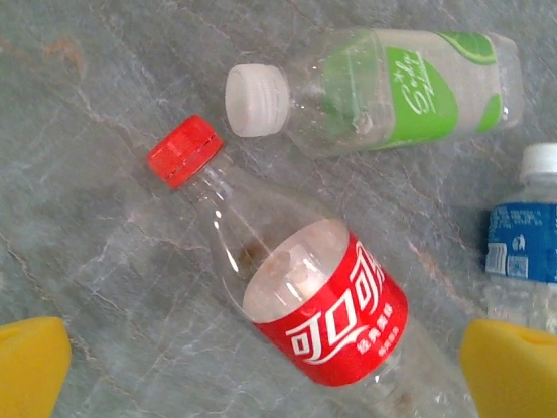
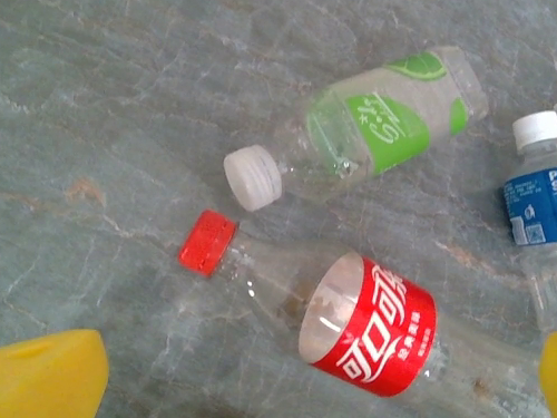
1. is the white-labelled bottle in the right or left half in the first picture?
right
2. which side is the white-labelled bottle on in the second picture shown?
right
